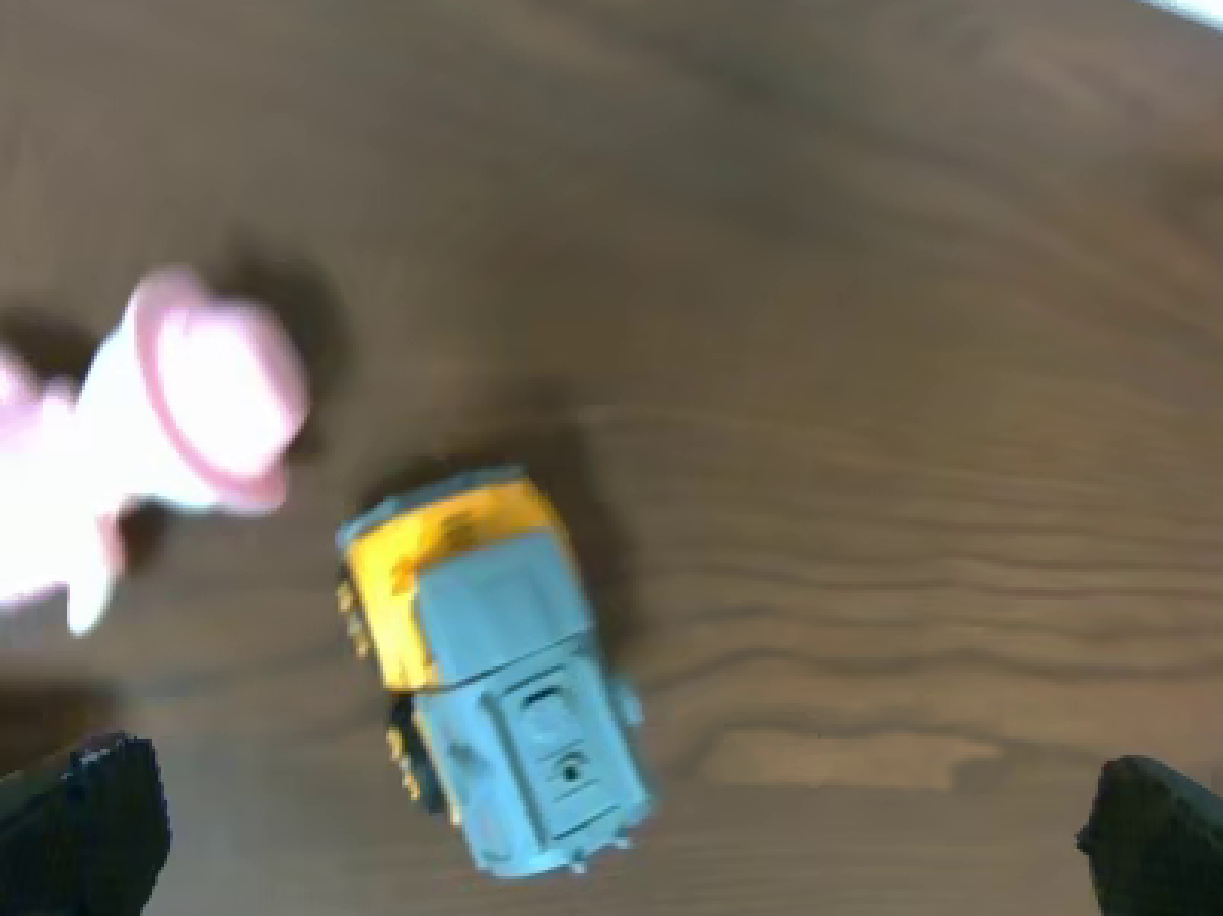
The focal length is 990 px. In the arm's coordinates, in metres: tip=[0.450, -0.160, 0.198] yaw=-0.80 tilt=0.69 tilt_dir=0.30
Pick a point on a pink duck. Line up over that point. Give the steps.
Pink duck: pixel (65, 467)
Where the gripper would land: (369, 695)
Error right in the image ≈ -0.079 m
Error up in the image ≈ 0.058 m
Image right, in the arm's axes = (cos(yaw), sin(yaw)) = (cos(-0.80), sin(-0.80)) = (0.697, -0.717)
Image up, in the arm's axes = (-sin(yaw), cos(yaw)) = (0.717, 0.697)
Move = error right × image right + error up × image up = -0.079 × (0.697, -0.717) + 0.058 × (0.717, 0.697) = (-0.013, 0.097) m
New position = tip + move = (0.450, -0.160) + (-0.013, 0.097) = (0.437, -0.063) m
Length of the move = √((-0.013)² + 0.097²) = 0.098 m
Lined up to begin with (within 0.02 m)? 0.098 ≥ 0.02, so no
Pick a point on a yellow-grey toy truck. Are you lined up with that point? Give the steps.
Yellow-grey toy truck: pixel (500, 716)
Where the gripper would land: (369, 695)
Error right in the image ≈ 0.023 m
Error up in the image ≈ -0.002 m
Image right, in the arm's axes = (cos(yaw), sin(yaw)) = (cos(-0.80), sin(-0.80)) = (0.697, -0.717)
Image up, in the arm's axes = (-sin(yaw), cos(yaw)) = (0.717, 0.697)
Move = error right × image right + error up × image up = 0.023 × (0.697, -0.717) + (-0.002) × (0.717, 0.697) = (0.015, -0.018) m
New position = tip + move = (0.450, -0.160) + (0.015, -0.018) = (0.465, -0.178) m
Length of the move = √(0.015² + (-0.018)²) = 0.023 m
Lined up (within 0.02 m)? 0.023 ≥ 0.02, so no
